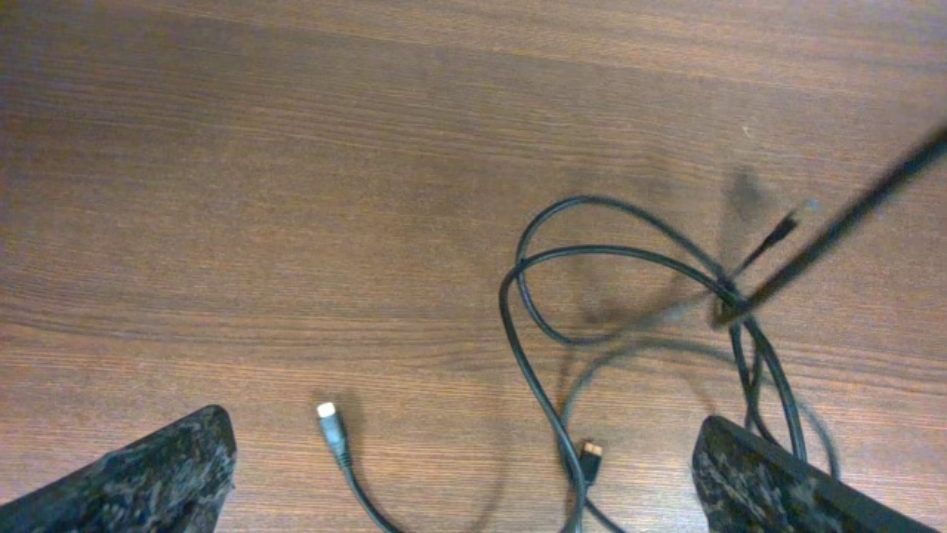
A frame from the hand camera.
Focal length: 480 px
Question: Robot, how far up or down in your own frame do you need to shift to line up with the small plug at (589, 458)?
Answer: down by 206 mm

Question: How far left/right must the TCP travel to sit in line with the small plug at (589, 458)?
Answer: right by 84 mm

Question: How far should I advance the hand so its fingertips are level with the small plug at (589, 458)?
Answer: ~181 mm

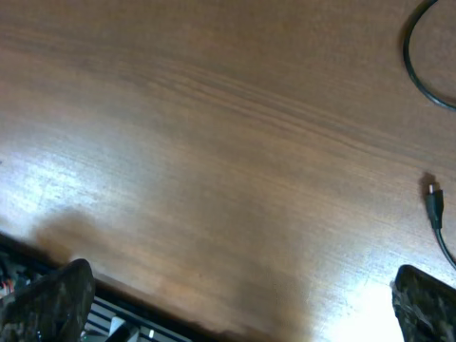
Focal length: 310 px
Question: How far left/right must the TCP travel to sit in line with the small plug?
Answer: right by 205 mm

Question: How far should I advance the hand so its fingertips are level with the small plug?
Answer: ~225 mm

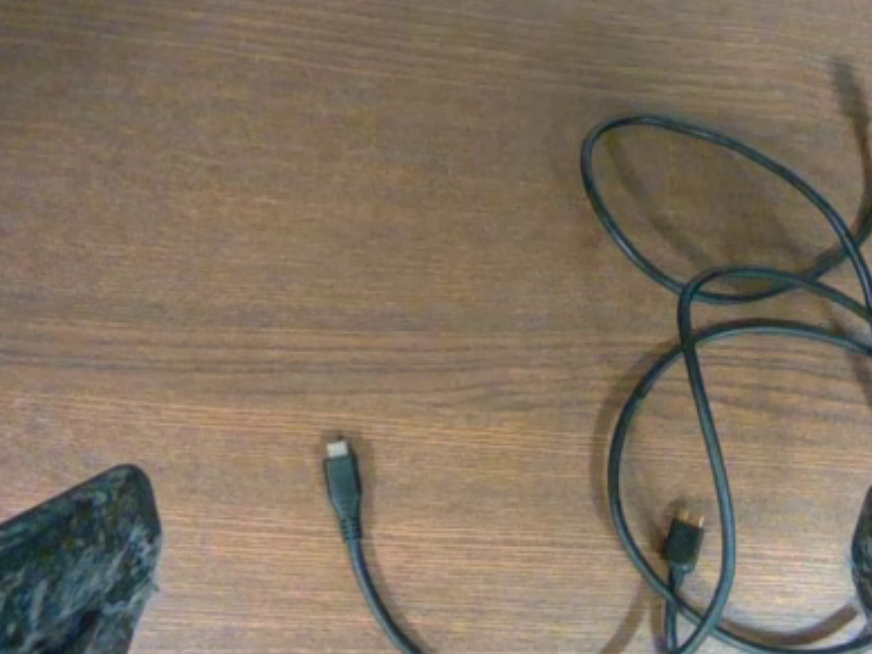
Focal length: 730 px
Question: How far left/right must the TCP travel to sit in line with the small plug at (687, 525)?
Answer: right by 80 mm

Question: How far should I advance the hand so its fingertips are level with the small plug at (687, 525)?
Answer: ~186 mm

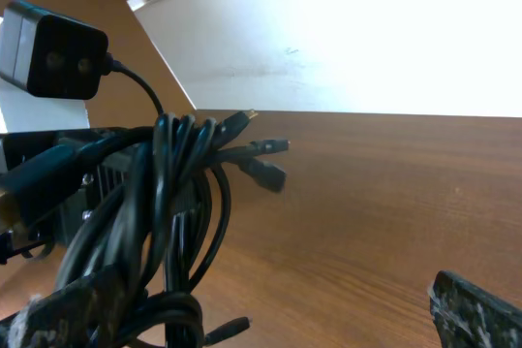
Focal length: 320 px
Question: How far left/right must the TCP travel to sit in line with the small plug at (261, 170)?
Answer: left by 11 mm

Question: How far should I advance the hand so its fingertips are level with the small plug at (261, 170)?
Answer: ~75 mm

